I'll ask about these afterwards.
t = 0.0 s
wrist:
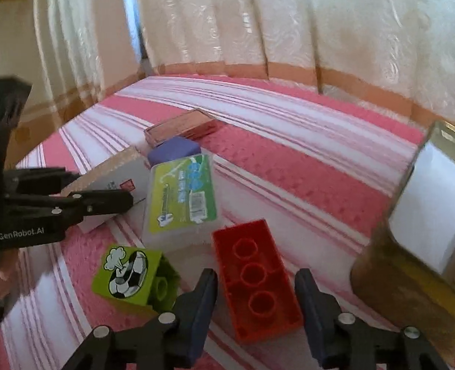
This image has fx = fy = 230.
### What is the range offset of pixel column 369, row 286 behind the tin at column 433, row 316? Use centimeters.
Around 3.3 centimeters

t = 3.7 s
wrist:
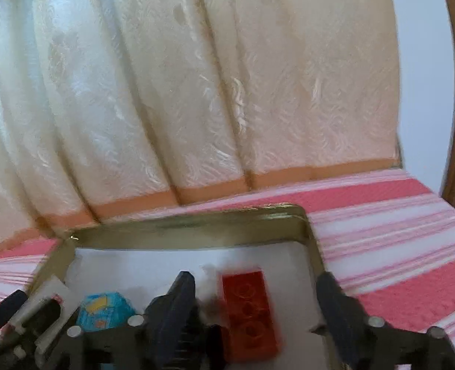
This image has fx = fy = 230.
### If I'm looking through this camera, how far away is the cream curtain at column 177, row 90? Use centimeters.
Around 25.3 centimeters

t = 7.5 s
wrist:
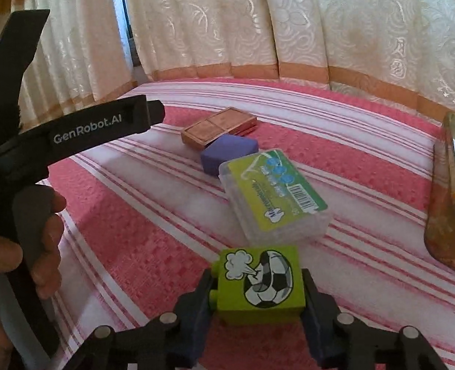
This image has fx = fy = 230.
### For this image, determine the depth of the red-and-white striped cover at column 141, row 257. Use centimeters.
Around 14.9 centimeters

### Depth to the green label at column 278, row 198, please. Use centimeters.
Around 13.3 centimeters

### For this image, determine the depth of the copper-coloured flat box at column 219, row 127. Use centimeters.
Around 22.9 centimeters

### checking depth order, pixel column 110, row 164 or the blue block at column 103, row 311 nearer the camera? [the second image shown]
The blue block at column 103, row 311

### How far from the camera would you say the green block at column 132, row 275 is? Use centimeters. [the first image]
Around 10.2 centimeters

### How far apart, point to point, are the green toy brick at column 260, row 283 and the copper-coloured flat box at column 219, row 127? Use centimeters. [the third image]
Around 17.3 centimeters

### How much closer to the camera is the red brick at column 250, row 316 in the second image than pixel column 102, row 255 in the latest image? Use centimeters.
3.0 centimeters

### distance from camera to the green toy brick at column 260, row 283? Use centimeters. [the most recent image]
Around 9.1 centimeters

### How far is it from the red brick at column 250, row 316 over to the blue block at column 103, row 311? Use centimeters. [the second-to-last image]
Around 11.5 centimeters

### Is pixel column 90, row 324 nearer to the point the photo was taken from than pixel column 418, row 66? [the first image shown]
Yes

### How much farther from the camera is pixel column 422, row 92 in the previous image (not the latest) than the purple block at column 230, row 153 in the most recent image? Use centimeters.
11.3 centimeters

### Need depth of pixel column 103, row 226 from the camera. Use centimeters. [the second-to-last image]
Around 23.5 centimeters

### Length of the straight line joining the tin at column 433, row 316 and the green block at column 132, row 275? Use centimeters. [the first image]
Around 15.0 centimeters

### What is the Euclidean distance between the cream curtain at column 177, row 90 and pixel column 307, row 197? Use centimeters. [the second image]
Around 21.3 centimeters

